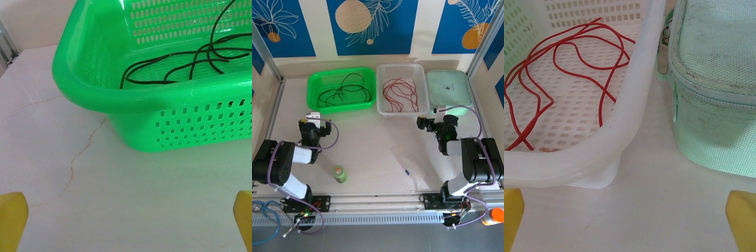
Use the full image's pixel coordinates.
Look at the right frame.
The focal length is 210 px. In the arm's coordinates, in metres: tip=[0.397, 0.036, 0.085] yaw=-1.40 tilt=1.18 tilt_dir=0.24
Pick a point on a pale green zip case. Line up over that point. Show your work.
Pale green zip case: pixel (733, 79)
Going straight down, the gripper lands at: (641, 236)
Offset right in the picture ≈ 0.061 m
Offset up in the picture ≈ 0.052 m
Picture right, in the arm's axes = (cos(yaw), sin(yaw)) = (cos(-1.40), sin(-1.40)) = (0.170, -0.985)
Picture up, in the arm's axes = (-sin(yaw), cos(yaw)) = (0.985, 0.170)
Move = offset right * picture right + offset up * picture up = 0.061 * (0.170, -0.985) + 0.052 * (0.985, 0.170) = (0.062, -0.051) m
New position = tip + move = (0.397, 0.036) + (0.062, -0.051) = (0.459, -0.015) m
Distance to move = sqrt(0.062^2 + (-0.051)^2) = 0.080 m
Already lined up (within 0.02 m)? 0.080 >= 0.02, so no
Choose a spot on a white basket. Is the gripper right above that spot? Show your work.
White basket: pixel (612, 141)
Going straight down, the gripper lands at: (641, 236)
Offset right in the picture ≈ 0.000 m
Offset up in the picture ≈ 0.015 m
Picture right, in the arm's axes = (cos(yaw), sin(yaw)) = (cos(-1.40), sin(-1.40)) = (0.170, -0.985)
Picture up, in the arm's axes = (-sin(yaw), cos(yaw)) = (0.985, 0.170)
Move = offset right * picture right + offset up * picture up = 0.000 * (0.170, -0.985) + 0.015 * (0.985, 0.170) = (0.015, 0.003) m
New position = tip + move = (0.397, 0.036) + (0.015, 0.003) = (0.412, 0.039) m
Distance to move = sqrt(0.015^2 + 0.003^2) = 0.015 m
Lined up (within 0.02 m)? 0.015 < 0.02, so yes
